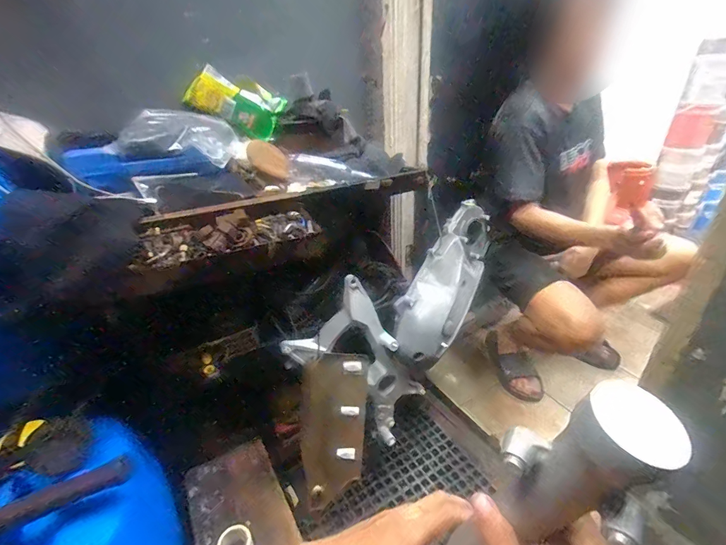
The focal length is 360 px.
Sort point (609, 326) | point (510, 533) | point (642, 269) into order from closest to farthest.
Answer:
point (510, 533)
point (642, 269)
point (609, 326)

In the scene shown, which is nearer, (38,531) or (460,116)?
(38,531)

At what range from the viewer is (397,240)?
44.80 inches

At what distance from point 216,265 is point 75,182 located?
274mm

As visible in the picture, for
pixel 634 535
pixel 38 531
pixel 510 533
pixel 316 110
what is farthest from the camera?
pixel 316 110

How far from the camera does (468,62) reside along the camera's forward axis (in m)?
0.948

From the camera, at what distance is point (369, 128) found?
3.190ft

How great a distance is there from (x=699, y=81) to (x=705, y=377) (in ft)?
5.540

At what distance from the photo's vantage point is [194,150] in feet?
2.159

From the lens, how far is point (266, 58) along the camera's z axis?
0.833 meters

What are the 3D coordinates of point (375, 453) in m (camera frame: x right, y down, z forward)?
(0.031, 0.449, 0.898)

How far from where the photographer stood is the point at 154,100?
78.1 cm

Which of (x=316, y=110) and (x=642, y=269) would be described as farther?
(x=642, y=269)

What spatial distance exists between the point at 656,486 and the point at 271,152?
0.958 meters

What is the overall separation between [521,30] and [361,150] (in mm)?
522

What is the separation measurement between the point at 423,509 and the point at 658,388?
1.450ft

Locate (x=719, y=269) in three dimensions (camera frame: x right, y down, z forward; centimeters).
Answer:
(46.2, -0.4, 46.8)

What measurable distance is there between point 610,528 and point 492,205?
37.16 inches

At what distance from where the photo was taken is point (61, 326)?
0.471 meters

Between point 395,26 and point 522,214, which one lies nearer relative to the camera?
point 395,26

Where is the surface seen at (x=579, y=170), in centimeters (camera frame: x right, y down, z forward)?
(60.0, -28.2, 100.2)

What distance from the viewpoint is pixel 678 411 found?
54.3 cm

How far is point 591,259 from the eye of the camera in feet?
3.231
